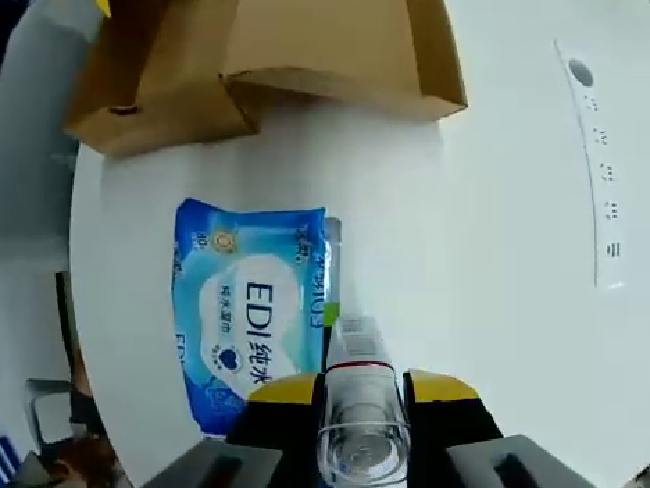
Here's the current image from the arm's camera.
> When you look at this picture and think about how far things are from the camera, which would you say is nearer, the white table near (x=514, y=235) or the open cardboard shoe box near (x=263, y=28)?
open cardboard shoe box
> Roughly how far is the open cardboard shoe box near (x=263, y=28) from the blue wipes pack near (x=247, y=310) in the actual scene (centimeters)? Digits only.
18.3
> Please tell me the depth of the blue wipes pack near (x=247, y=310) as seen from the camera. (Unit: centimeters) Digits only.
18.5
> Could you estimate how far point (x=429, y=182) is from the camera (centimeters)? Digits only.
21.3
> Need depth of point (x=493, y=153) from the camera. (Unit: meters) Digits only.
0.209
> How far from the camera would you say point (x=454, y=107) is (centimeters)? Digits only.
17.2
